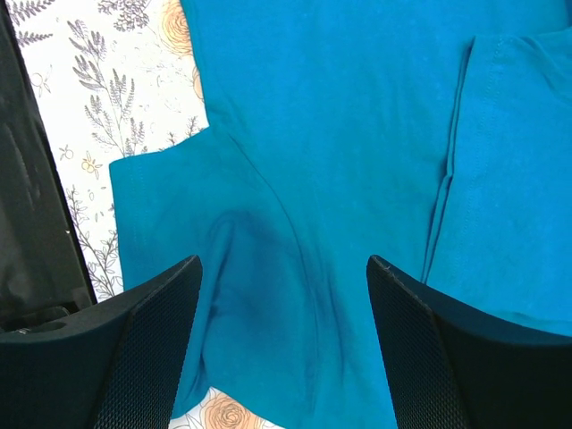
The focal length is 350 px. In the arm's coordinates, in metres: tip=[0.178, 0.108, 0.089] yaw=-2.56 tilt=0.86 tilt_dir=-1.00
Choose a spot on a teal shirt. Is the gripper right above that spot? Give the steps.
Teal shirt: at (398, 130)
Where the gripper would land: (283, 247)
Error right in the image ≈ 0.073 m
Error up in the image ≈ 0.074 m
Image right, in the arm's axes = (cos(yaw), sin(yaw)) = (cos(-2.56), sin(-2.56)) = (-0.836, -0.549)
Image up, in the arm's axes = (-sin(yaw), cos(yaw)) = (0.549, -0.836)
Move = error right * image right + error up * image up = 0.073 * (-0.836, -0.549) + 0.074 * (0.549, -0.836) = (-0.020, -0.102) m
New position = tip + move = (0.178, 0.108) + (-0.020, -0.102) = (0.158, 0.006) m
Length of the move = sqrt((-0.020)^2 + (-0.102)^2) = 0.104 m
Lined up (within 0.02 m)? 0.104 >= 0.02, so no
